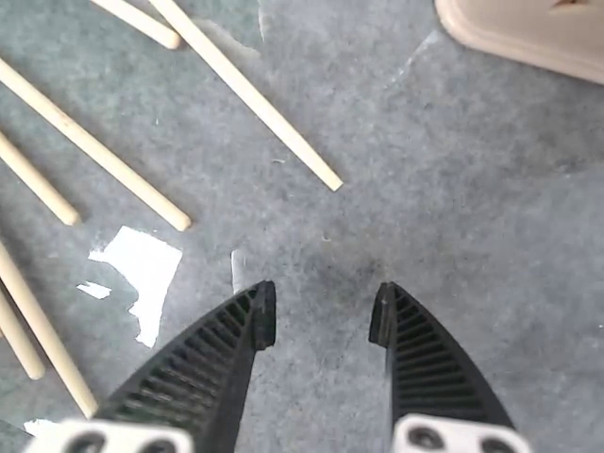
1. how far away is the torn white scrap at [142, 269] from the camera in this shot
Around 0.155 meters
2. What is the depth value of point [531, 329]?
Around 0.150 meters
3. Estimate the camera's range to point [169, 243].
Around 0.154 meters
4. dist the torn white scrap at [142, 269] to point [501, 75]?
Around 0.140 meters
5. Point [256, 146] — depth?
Around 0.148 meters
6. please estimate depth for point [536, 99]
Around 0.141 meters
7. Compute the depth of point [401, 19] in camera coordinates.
Around 0.141 meters
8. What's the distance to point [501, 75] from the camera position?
Around 0.141 meters
